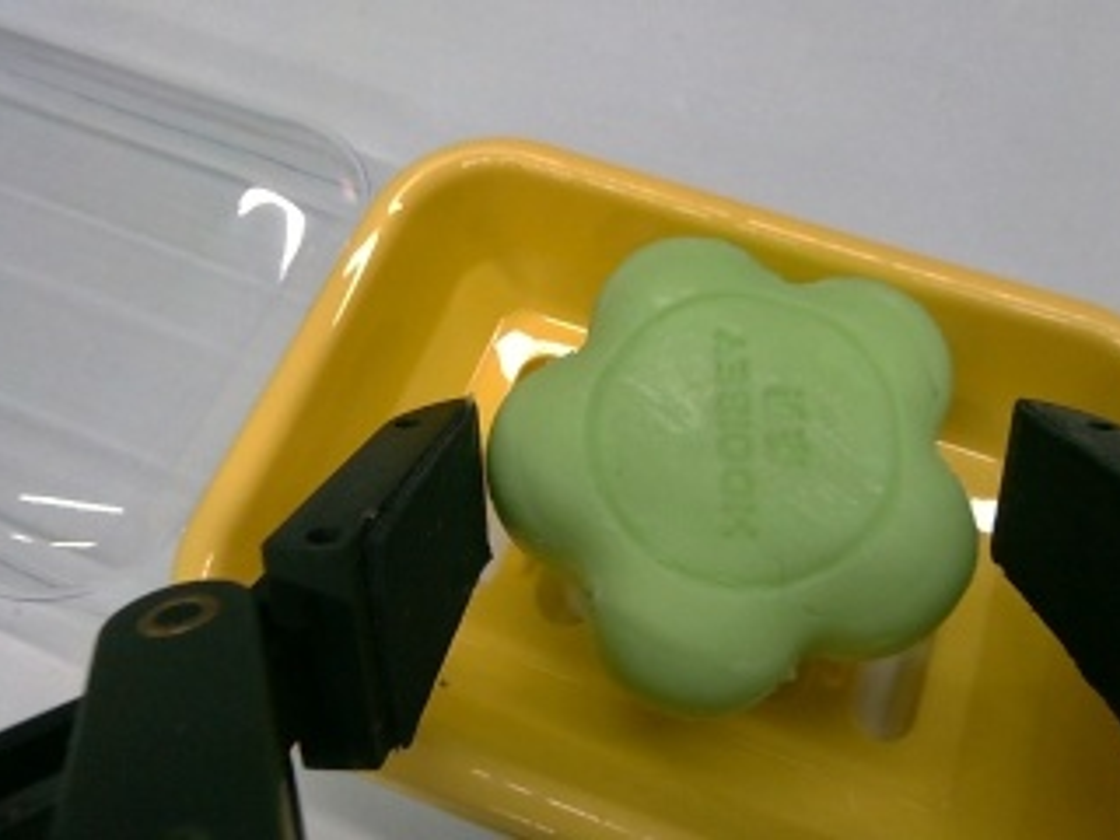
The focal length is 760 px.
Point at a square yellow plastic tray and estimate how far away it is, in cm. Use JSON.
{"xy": [491, 239], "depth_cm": 13.0}
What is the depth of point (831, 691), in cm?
12.1
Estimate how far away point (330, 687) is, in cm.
6.5
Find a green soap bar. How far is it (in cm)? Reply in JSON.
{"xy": [722, 481], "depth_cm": 9.1}
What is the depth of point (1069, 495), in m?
0.082
